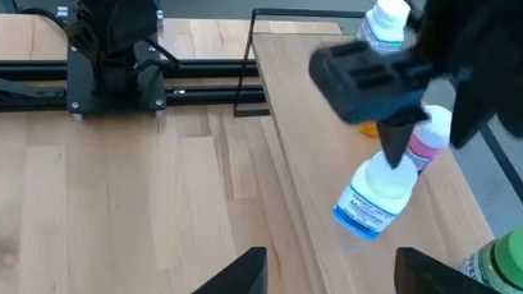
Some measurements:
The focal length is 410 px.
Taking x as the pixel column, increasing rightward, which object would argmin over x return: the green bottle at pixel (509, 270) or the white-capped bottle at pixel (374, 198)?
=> the white-capped bottle
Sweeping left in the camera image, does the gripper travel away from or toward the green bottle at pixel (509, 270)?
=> away from
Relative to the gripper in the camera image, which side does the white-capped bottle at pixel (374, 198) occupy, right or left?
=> right
